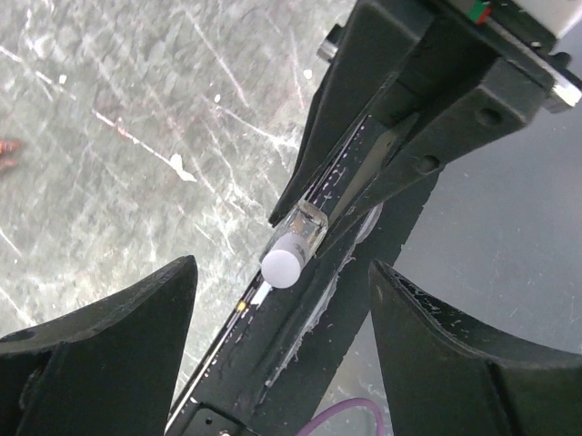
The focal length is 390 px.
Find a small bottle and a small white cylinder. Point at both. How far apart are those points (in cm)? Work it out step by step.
Small bottle: at (301, 231), depth: about 16.8 cm
Small white cylinder: at (285, 259), depth: about 14.9 cm
Gap across the image: about 1.2 cm
Depth gap = 16.8 - 14.9 = 1.9 cm
Distance = sqrt(gap across the image^2 + depth gap^2) = sqrt(1.2^2 + 1.9^2) = 2.2 cm
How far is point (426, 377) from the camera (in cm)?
8.2
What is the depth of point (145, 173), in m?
0.376
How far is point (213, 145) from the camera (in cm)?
39.8
